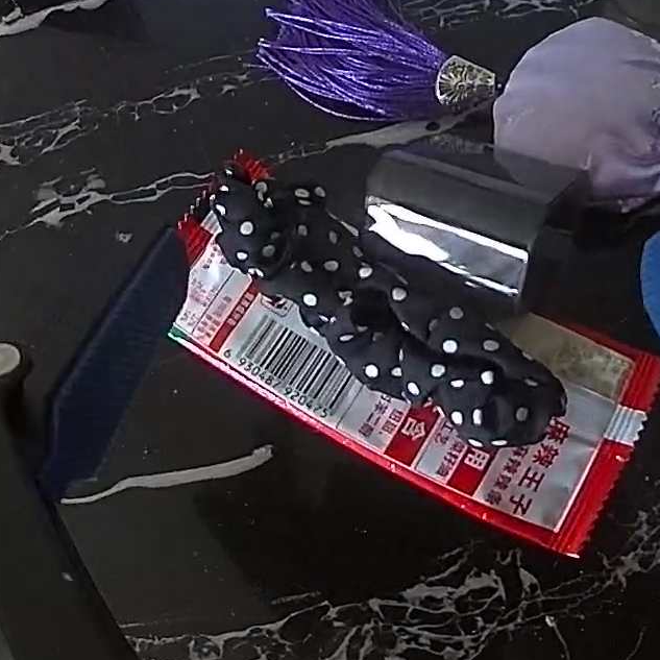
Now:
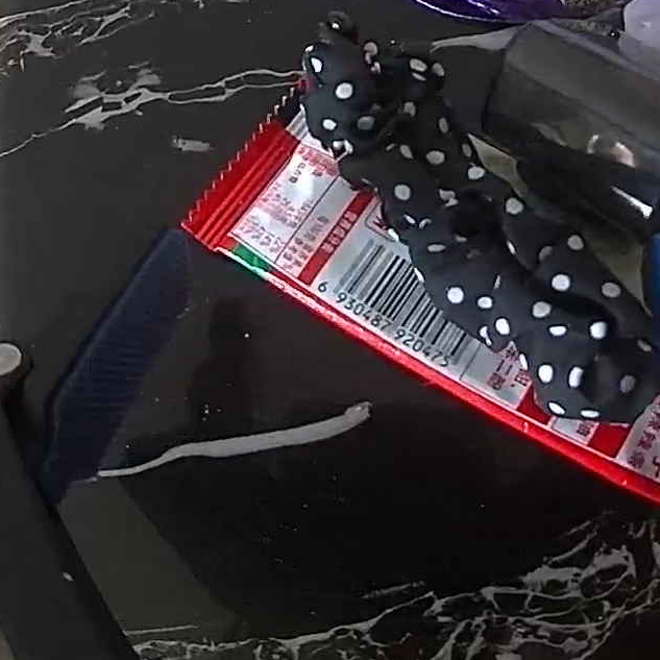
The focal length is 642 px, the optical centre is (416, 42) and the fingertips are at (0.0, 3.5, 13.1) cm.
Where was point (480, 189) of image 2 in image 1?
[371, 284]
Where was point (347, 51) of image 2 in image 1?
[244, 194]
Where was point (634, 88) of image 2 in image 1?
[479, 193]
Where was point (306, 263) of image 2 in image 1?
[214, 334]
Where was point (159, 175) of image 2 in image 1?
[106, 263]
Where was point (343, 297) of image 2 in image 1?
[243, 361]
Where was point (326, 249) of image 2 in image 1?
[230, 323]
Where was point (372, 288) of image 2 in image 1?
[266, 353]
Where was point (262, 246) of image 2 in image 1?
[181, 321]
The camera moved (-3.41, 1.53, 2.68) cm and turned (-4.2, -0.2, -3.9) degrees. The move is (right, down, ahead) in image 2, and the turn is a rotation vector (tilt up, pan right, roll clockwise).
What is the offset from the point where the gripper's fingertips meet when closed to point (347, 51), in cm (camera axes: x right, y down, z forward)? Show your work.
Same point in image 1: (244, 194)
Lens distortion: too large to triangulate
Depth by eye ≈ 12.9 cm
Right of the camera = (x - centre x) × depth / focal length = (347 - 416) × 12.9 / 642 = -1.4 cm
Down from the camera = (y - centre y) × depth / focal length = (51 - 42) × 12.9 / 642 = 0.2 cm
From the fingertips = (right, down, depth) - fingertips = (-1.4, 0.2, 12.9) - (0.0, 3.5, 13.1) = (-1.4, -3.3, -0.2) cm
If I closed now, would that point be between the fingertips? no
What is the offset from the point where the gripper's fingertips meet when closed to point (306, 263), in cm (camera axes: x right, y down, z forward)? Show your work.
Same point in image 1: (214, 334)
Lens distortion: too large to triangulate
Depth by eye ≈ 12.9 cm
Right of the camera ≈ -2.4 cm
Down from the camera ≈ 4.7 cm
From the fingertips = (right, down, depth) - fingertips = (-2.4, 4.7, 12.9) - (0.0, 3.5, 13.1) = (-2.4, 1.2, -0.2) cm
If I closed now, would that point be between the fingertips? maybe
